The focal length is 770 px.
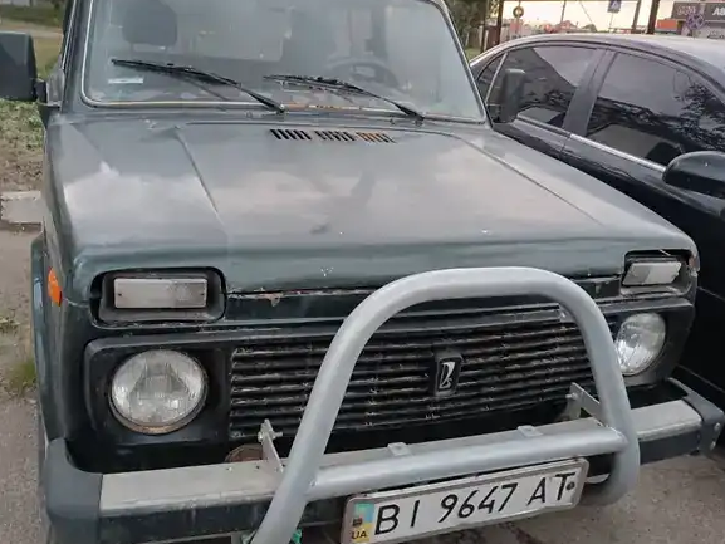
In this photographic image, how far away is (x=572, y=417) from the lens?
2.49 meters

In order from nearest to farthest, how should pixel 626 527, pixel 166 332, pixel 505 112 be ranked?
pixel 166 332, pixel 626 527, pixel 505 112

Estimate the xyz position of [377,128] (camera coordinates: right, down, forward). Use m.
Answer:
(0.06, -0.59, 3.18)

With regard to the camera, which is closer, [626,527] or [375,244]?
[375,244]

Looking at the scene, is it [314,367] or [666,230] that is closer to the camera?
[314,367]

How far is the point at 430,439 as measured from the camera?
7.83ft

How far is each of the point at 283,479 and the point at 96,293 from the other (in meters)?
0.65

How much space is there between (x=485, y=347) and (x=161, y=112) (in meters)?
1.55

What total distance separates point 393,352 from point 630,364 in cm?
95

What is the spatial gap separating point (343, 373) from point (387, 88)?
1878 millimetres

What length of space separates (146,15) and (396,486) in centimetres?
215

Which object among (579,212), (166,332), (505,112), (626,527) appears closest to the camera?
(166,332)

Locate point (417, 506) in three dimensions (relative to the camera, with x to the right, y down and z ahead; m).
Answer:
(0.15, 0.63, 2.09)

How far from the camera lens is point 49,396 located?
2201 mm

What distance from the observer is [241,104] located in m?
3.04

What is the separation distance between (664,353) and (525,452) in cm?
82

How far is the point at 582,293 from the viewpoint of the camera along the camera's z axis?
208 centimetres

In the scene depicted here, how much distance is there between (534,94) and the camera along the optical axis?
4.87m

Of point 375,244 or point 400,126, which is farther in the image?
point 400,126

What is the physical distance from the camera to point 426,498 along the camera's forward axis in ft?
6.84

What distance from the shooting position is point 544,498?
89.9 inches

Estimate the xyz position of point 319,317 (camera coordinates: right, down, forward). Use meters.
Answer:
(-0.11, 0.12, 2.03)

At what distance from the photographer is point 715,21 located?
1622cm
